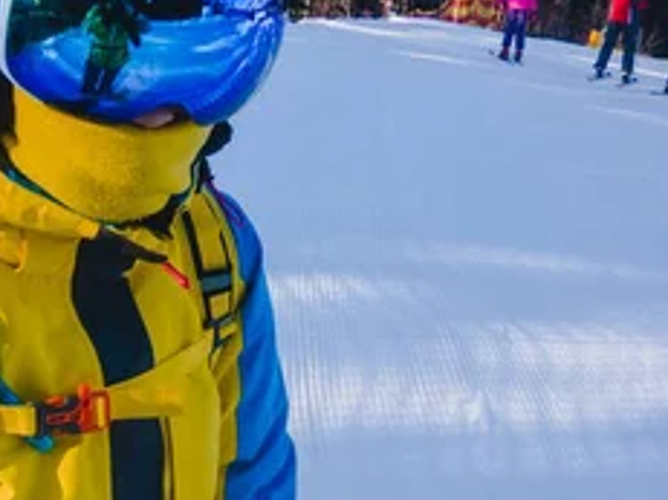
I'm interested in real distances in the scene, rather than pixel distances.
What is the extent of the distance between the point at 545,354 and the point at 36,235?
180 inches

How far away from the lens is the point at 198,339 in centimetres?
156

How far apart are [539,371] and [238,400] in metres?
3.89

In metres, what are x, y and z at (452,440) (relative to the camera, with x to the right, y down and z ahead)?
(0.53, 0.85, 4.74)

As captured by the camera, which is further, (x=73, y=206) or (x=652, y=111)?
(x=652, y=111)

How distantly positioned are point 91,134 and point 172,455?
0.47 metres

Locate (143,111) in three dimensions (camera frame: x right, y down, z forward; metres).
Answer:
(-0.25, -0.18, 1.38)

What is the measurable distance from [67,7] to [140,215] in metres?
0.29

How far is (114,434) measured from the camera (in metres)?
1.44

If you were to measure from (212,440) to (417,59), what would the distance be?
14.5 metres

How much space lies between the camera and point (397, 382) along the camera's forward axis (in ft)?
16.8

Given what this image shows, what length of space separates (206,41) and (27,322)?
445 mm

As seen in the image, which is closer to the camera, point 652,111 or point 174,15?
point 174,15

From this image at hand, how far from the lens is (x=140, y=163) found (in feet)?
4.56

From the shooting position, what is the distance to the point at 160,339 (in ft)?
4.91

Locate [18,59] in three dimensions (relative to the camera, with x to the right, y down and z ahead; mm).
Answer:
(-406, -246, 1346)

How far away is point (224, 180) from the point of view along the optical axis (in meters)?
7.66

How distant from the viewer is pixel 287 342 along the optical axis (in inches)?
211

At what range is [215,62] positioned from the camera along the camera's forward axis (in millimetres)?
1431

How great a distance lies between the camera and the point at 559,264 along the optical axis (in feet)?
23.0
